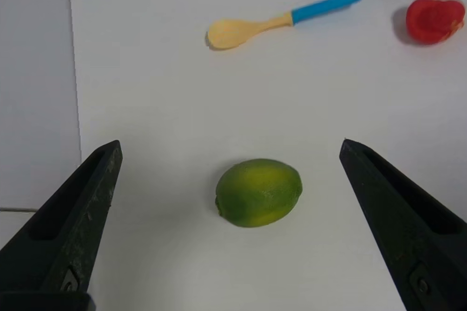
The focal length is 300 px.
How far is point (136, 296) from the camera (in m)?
0.35
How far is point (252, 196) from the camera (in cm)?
27.1
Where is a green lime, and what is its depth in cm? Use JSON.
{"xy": [258, 192], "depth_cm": 27.0}
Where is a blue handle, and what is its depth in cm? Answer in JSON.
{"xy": [325, 7], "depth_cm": 33.4}
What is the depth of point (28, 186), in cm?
43.6
